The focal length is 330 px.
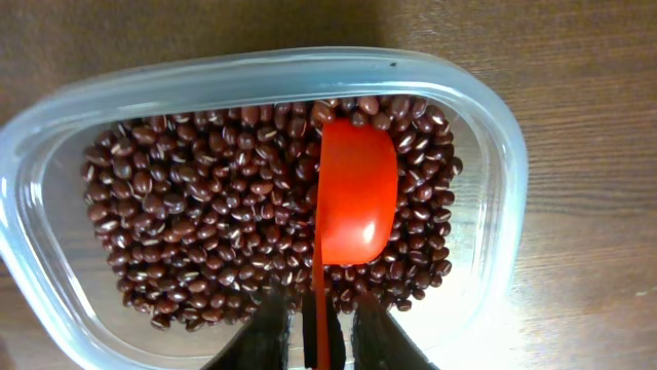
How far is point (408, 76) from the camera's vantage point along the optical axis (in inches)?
3.37

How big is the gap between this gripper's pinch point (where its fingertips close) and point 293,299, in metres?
0.05

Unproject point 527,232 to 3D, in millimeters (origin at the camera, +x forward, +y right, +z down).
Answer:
(197, 120, 29)

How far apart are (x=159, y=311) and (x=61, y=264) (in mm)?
42

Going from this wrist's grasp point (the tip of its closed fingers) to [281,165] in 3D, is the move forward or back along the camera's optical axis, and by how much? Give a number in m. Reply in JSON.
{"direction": "forward", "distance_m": 0.027}

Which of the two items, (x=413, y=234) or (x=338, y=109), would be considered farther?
(x=413, y=234)

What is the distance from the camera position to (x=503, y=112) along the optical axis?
0.302 ft

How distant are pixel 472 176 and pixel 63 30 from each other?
8.07 inches

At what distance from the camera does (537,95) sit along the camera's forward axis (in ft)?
0.54

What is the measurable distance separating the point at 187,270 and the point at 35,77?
0.367ft

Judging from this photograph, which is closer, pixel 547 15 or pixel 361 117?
pixel 361 117

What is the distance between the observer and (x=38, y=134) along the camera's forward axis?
8.7cm

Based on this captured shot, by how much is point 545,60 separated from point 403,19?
72 mm

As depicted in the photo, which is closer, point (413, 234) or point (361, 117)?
point (361, 117)

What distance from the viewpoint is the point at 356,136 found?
0.378ft

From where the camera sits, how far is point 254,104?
97 millimetres

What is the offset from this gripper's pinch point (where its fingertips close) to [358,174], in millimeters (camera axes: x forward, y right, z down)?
(18, 11, -38)

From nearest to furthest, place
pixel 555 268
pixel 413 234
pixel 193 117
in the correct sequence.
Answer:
pixel 193 117 → pixel 413 234 → pixel 555 268

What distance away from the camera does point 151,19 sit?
0.14m

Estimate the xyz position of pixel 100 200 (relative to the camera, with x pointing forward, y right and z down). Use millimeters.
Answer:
(118, -80, 6)

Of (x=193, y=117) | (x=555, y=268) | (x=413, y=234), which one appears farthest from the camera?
(x=555, y=268)

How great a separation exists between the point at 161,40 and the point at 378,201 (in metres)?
0.12

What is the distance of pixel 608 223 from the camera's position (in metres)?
0.20

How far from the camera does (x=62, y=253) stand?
0.362 ft

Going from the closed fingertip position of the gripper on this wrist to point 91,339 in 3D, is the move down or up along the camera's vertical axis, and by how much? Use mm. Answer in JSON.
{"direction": "down", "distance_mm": 21}

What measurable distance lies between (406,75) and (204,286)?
0.11 meters

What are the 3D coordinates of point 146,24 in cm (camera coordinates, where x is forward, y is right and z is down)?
(14.2, -7.7, -6.9)
